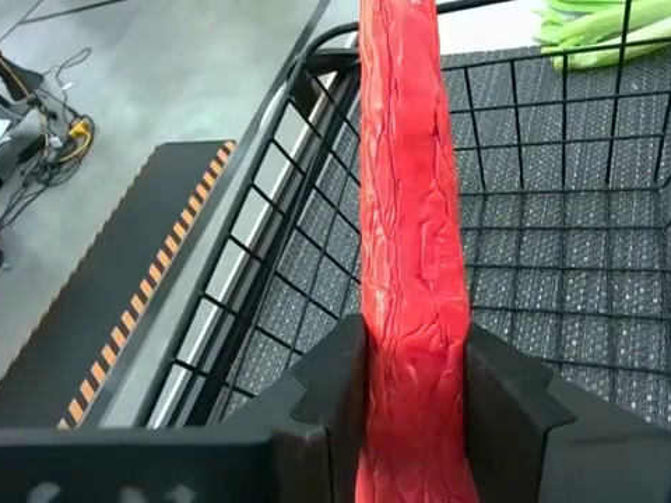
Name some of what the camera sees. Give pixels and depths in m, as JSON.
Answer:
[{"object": "vegetable", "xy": [403, 166], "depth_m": 0.099}]

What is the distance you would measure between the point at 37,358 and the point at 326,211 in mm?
2004

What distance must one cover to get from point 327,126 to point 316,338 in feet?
0.591

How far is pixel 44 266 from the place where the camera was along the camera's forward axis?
219.0 cm

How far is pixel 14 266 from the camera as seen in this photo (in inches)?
90.21

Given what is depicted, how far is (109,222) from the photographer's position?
2182 millimetres

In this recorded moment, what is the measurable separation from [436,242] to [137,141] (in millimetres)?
2588

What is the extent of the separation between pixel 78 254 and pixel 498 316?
2.247 meters

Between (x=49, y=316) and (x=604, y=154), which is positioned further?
(x=49, y=316)

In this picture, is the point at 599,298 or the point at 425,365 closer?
the point at 425,365

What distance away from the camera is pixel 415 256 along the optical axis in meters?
0.094

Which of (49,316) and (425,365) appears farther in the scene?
(49,316)

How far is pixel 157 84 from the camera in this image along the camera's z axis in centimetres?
263.8

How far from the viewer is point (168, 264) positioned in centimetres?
187.0

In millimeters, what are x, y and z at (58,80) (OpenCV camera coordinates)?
(-1894, -1173, 3219)

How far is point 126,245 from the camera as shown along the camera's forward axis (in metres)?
2.045

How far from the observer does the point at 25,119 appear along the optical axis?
275.3cm

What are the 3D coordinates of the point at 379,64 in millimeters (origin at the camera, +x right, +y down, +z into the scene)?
(11, -44, 106)
